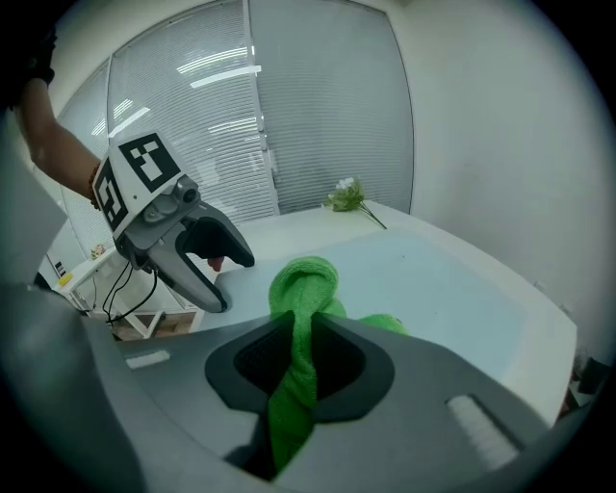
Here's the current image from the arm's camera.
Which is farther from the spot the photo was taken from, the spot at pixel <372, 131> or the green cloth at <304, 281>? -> The spot at pixel <372, 131>.
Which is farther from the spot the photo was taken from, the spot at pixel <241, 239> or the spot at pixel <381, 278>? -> The spot at pixel <241, 239>.
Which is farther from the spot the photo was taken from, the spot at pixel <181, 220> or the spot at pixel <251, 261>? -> The spot at pixel <251, 261>.
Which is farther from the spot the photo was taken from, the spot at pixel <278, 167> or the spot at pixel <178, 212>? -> The spot at pixel <278, 167>.
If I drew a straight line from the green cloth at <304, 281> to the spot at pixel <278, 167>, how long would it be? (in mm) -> Roughly 797 mm.
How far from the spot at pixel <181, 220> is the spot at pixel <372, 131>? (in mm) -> Roughly 1064 mm.
